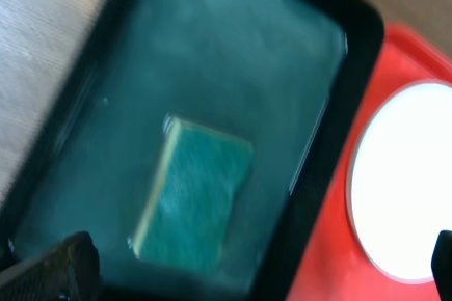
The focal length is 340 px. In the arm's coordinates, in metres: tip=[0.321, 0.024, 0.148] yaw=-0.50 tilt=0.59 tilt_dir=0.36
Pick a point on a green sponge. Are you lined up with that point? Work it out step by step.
Green sponge: pixel (206, 156)
Going straight down, the gripper lands at: (182, 178)
Error right in the image ~ 0.015 m
Error up in the image ~ 0.014 m
Image right, in the arm's axes = (cos(yaw), sin(yaw)) = (cos(-0.50), sin(-0.50)) = (0.878, -0.479)
Image up, in the arm's axes = (-sin(yaw), cos(yaw)) = (0.479, 0.878)
Move = error right * image right + error up * image up = 0.015 * (0.878, -0.479) + 0.014 * (0.479, 0.878) = (0.020, 0.005) m
Goal = tip + move = (0.321, 0.024) + (0.020, 0.005) = (0.341, 0.029) m
Distance to move = sqrt(0.020**2 + 0.005**2) = 0.021 m
Lined up (within 0.02 m)? 0.021 >= 0.02, so no
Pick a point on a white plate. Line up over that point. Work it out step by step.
White plate: pixel (418, 183)
Going straight down, the gripper lands at: (182, 178)
Error right in the image ~ 0.236 m
Error up in the image ~ -0.023 m
Image right, in the arm's axes = (cos(yaw), sin(yaw)) = (cos(-0.50), sin(-0.50)) = (0.878, -0.479)
Image up, in the arm's axes = (-sin(yaw), cos(yaw)) = (0.479, 0.878)
Move = error right * image right + error up * image up = 0.236 * (0.878, -0.479) + (-0.023) * (0.479, 0.878) = (0.196, -0.133) m
Goal = tip + move = (0.321, 0.024) + (0.196, -0.133) = (0.517, -0.109) m
Distance to move = sqrt(0.196**2 + (-0.133)**2) = 0.237 m
Already lined up (within 0.02 m)? 0.237 >= 0.02, so no
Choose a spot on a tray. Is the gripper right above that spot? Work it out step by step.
Tray: pixel (176, 60)
Going straight down, the gripper lands at: (182, 178)
Error right in the image ~ -0.001 m
Error up in the image ~ 0.079 m
Image right, in the arm's axes = (cos(yaw), sin(yaw)) = (cos(-0.50), sin(-0.50)) = (0.878, -0.479)
Image up, in the arm's axes = (-sin(yaw), cos(yaw)) = (0.479, 0.878)
Move = error right * image right + error up * image up = -0.001 * (0.878, -0.479) + 0.079 * (0.479, 0.878) = (0.037, 0.070) m
Goal = tip + move = (0.321, 0.024) + (0.037, 0.070) = (0.358, 0.094) m
Distance to move = sqrt(0.037**2 + 0.070**2) = 0.079 m
Lined up (within 0.02 m)? 0.079 >= 0.02, so no
